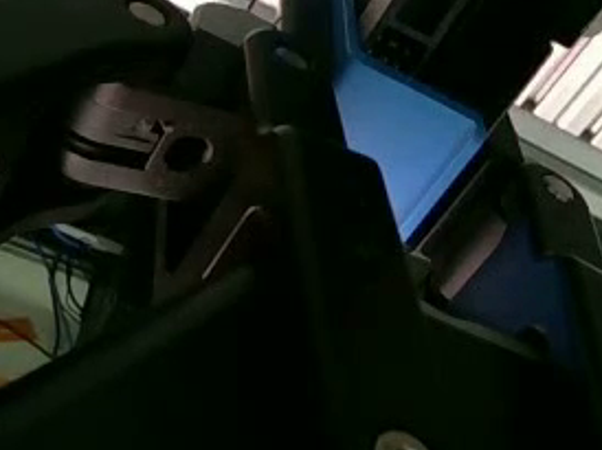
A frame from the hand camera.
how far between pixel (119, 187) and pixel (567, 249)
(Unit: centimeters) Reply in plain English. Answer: The distance of pixel (119, 187) from pixel (567, 249) is about 5.8 centimetres.
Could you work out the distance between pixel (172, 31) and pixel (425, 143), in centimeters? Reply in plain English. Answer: A string stretched from pixel (172, 31) to pixel (425, 143) would measure 4.5 centimetres.
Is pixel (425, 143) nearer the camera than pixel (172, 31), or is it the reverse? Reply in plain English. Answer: Between pixel (172, 31) and pixel (425, 143), the nearer to the camera turns out to be pixel (172, 31).
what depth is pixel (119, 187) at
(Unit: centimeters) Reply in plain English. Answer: The estimated depth of pixel (119, 187) from the camera is 10.8 centimetres.
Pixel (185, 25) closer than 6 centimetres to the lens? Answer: no
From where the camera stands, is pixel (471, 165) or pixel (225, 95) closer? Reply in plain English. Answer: Comparing pixel (471, 165) and pixel (225, 95), the smaller distance from the camera belongs to pixel (225, 95).
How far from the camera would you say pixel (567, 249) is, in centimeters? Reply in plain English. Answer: Pixel (567, 249) has a depth from the camera of 11.5 centimetres.
